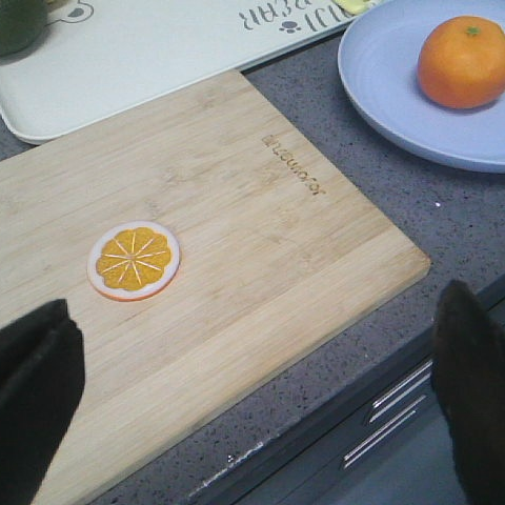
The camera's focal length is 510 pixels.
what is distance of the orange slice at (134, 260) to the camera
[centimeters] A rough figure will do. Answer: 33 cm
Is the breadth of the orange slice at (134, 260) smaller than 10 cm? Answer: yes
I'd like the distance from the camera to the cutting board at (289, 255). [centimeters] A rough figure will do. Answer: 33 cm
